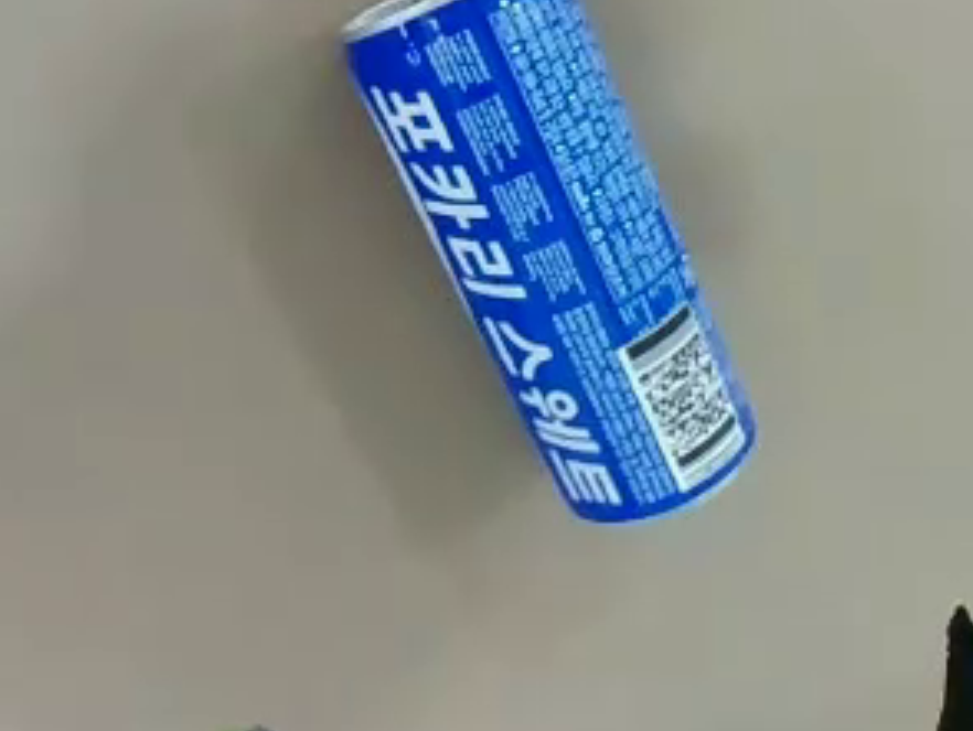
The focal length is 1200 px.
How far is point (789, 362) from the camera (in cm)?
32.2
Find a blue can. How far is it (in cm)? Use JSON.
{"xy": [491, 94], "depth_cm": 23.3}
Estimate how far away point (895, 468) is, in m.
0.343
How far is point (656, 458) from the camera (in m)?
0.267
